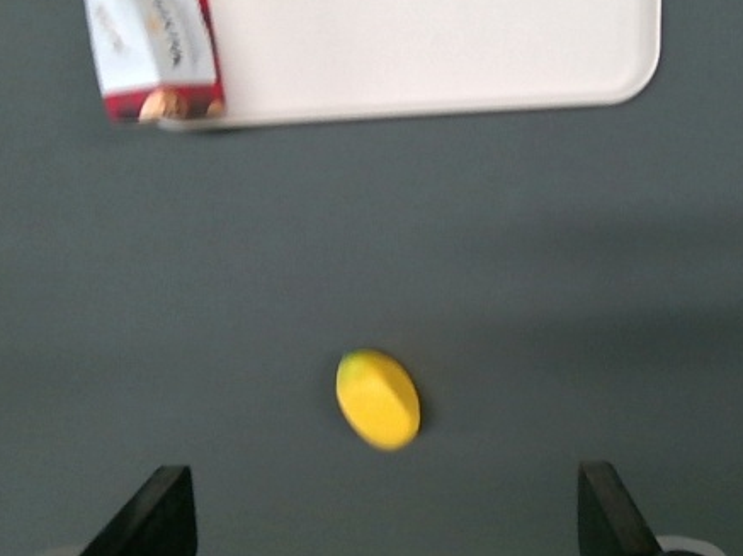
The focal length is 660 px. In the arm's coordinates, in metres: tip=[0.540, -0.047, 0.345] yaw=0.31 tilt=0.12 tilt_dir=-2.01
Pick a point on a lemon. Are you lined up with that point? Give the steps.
Lemon: at (378, 400)
Where the gripper would land: (449, 209)
Gap right in the image ≈ -0.053 m
Gap up in the image ≈ -0.143 m
Image right, in the arm's axes = (cos(yaw), sin(yaw)) = (cos(0.31), sin(0.31)) = (0.952, 0.305)
Image up, in the arm's axes = (-sin(yaw), cos(yaw)) = (-0.305, 0.952)
Move = gap right × image right + gap up × image up = -0.053 × (0.952, 0.305) + (-0.143) × (-0.305, 0.952) = (-0.007, -0.152) m
Goal = tip + move = (0.540, -0.047) + (-0.007, -0.152) = (0.533, -0.199) m
Distance to move = √((-0.007)² + (-0.152)²) = 0.152 m
Lined up (within 0.02 m)? 0.152 ≥ 0.02, so no
